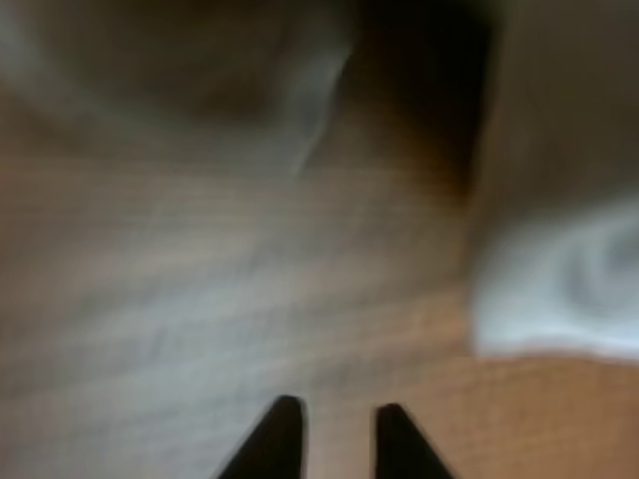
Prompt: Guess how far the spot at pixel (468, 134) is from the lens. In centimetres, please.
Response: 14.1 cm.

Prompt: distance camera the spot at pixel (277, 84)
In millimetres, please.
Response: 127 mm.

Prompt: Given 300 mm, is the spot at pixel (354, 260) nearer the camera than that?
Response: Yep.

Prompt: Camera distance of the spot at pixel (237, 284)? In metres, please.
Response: 0.145 m.

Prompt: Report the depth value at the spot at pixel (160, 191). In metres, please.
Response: 0.132 m.

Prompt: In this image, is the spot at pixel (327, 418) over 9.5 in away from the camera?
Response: Nope.

